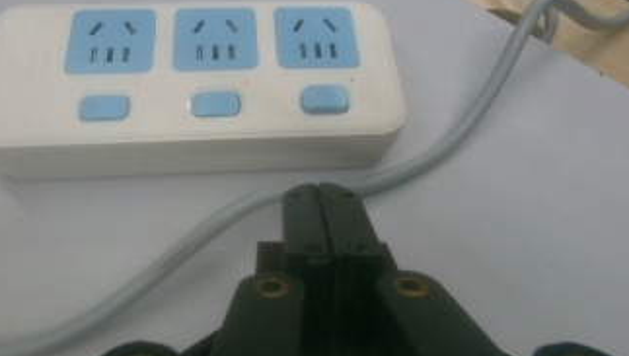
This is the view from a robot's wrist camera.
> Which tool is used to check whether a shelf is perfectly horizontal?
A spirit level
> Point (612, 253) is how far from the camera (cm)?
Its depth is about 18.9 centimeters.
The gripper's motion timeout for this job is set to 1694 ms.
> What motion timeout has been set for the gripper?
The motion timeout is set to 1694 ms.
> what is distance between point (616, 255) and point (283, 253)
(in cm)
They're about 17.3 centimeters apart.
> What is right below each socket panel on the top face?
A small blue switch sits just below each socket panel.
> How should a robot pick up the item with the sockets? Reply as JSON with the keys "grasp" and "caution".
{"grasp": "hold the hard casing by its sides", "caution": "don't pull on the cord or poke the sockets"}
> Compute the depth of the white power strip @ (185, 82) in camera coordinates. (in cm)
Roughly 16.3 centimeters.
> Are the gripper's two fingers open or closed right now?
Closed, tips together
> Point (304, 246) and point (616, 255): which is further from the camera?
My answer is point (616, 255).
